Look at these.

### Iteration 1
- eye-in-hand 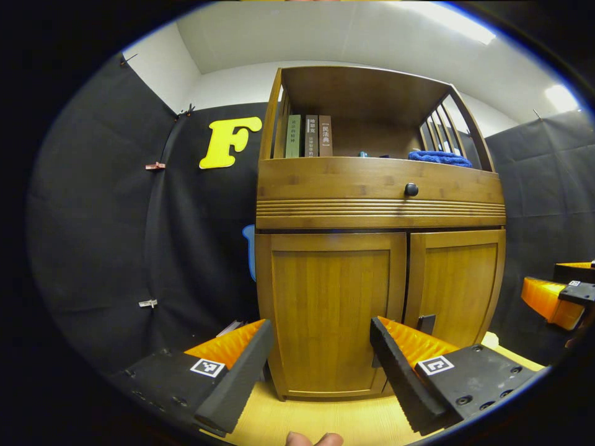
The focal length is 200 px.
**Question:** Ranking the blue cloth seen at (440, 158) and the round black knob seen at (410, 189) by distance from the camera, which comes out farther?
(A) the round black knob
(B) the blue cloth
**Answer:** B


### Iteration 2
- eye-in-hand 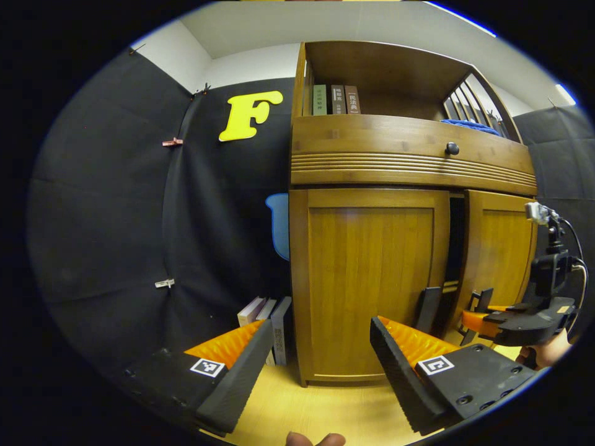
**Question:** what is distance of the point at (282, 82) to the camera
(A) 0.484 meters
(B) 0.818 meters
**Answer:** B

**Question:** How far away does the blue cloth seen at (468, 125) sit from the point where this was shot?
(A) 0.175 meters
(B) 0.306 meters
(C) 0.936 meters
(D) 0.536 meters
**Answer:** B


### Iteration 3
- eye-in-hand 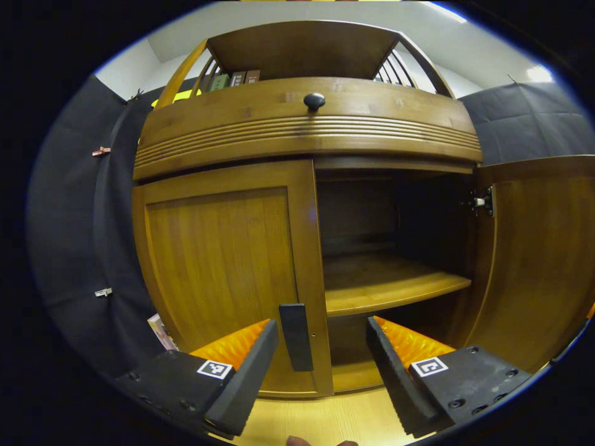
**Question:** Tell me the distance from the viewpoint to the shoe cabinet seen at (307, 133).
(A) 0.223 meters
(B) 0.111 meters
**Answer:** A

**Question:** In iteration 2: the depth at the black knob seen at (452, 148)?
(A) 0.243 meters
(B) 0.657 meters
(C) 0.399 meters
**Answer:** A

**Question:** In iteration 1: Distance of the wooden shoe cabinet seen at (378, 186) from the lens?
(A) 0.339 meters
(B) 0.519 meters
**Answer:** A

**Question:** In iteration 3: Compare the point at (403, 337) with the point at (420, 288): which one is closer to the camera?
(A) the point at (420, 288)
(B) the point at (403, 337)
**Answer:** B

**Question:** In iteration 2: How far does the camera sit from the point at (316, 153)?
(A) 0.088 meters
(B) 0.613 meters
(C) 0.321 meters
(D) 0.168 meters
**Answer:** C

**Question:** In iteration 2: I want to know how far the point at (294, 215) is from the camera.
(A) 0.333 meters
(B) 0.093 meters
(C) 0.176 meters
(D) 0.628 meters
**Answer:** A

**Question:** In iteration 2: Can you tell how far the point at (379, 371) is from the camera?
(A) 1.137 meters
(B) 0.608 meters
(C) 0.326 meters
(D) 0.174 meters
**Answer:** C

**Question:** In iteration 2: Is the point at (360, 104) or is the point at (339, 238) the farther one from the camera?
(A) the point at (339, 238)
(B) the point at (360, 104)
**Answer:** B

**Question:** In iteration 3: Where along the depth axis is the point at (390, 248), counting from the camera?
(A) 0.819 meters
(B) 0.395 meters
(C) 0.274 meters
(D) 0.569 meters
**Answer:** D

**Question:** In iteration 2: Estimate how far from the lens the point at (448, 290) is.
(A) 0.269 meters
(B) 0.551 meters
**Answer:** A

